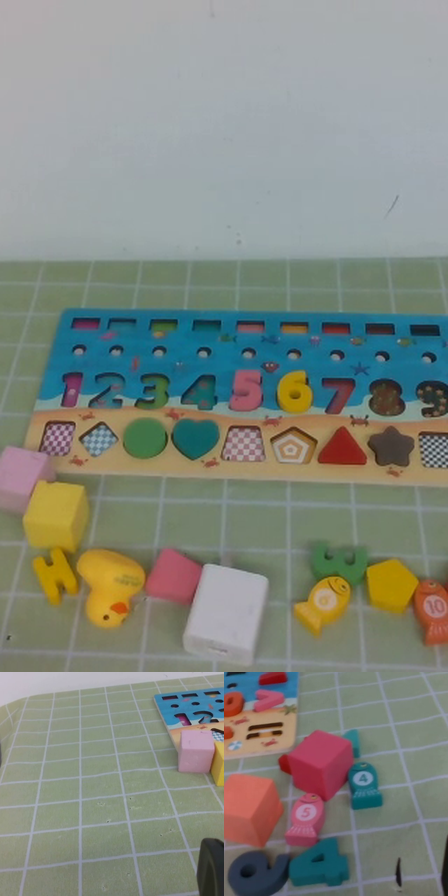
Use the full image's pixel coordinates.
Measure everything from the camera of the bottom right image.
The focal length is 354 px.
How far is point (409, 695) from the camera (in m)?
0.389
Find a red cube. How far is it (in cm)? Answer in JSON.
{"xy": [321, 763], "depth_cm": 26.3}
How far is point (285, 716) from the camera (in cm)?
37.7
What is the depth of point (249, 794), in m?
0.252
